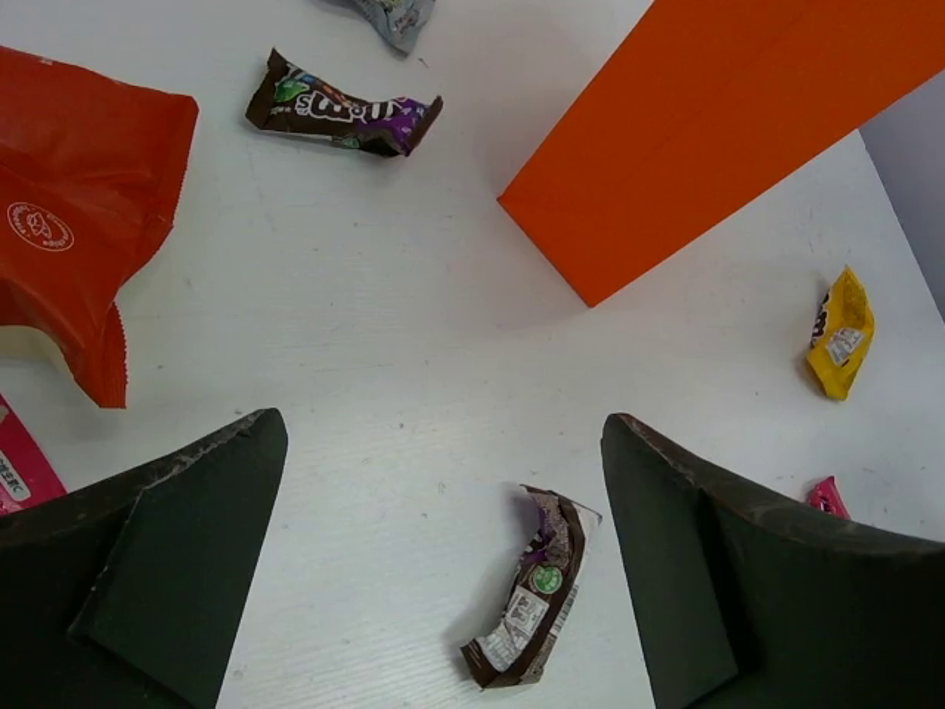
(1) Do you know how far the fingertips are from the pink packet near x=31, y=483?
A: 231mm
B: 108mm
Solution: A
